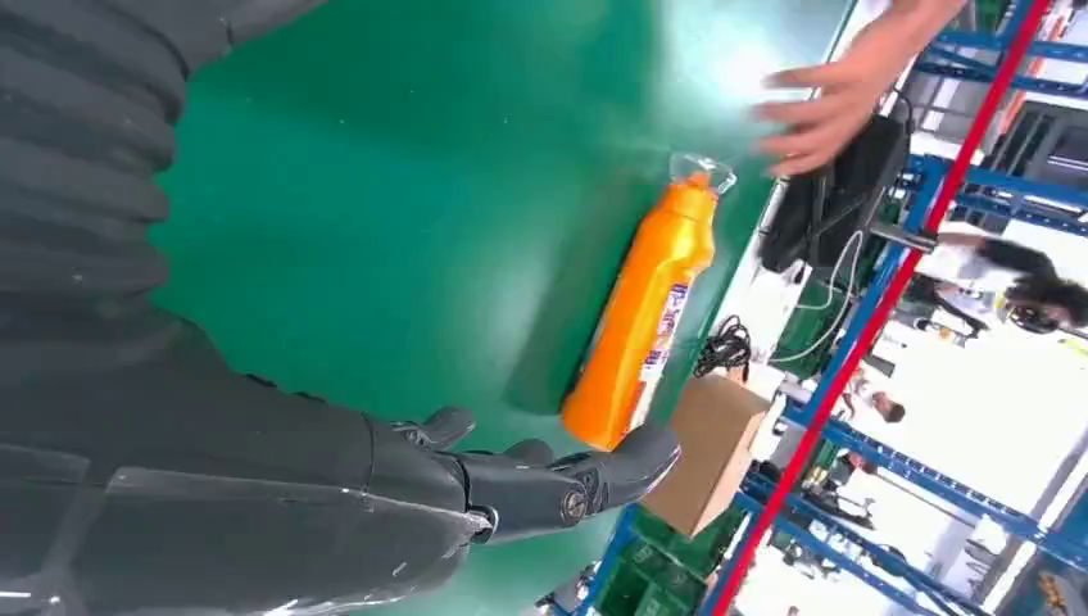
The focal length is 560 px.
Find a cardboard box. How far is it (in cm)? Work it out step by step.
Position in the image: (719, 413)
Opposite edges: (679, 532), (731, 381)
Span in the image = sqrt((731 - 679)^2 + (532 - 381)^2) = 160 px
Real span ≈ 25.1 cm
Depth = focal length * real span / span in the image = 560 * 25.1 / 160 = 87.8 cm
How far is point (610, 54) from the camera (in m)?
0.404
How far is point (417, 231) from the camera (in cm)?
33.7
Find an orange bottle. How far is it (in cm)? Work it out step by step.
Position in the image: (606, 407)
Opposite edges: (615, 287), (680, 315)
Span in the image = sqrt((680 - 615)^2 + (315 - 287)^2) = 71 px
Real span ≈ 7.0 cm
Depth = focal length * real span / span in the image = 560 * 7.0 / 71 = 55.2 cm
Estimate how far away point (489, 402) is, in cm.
48.0
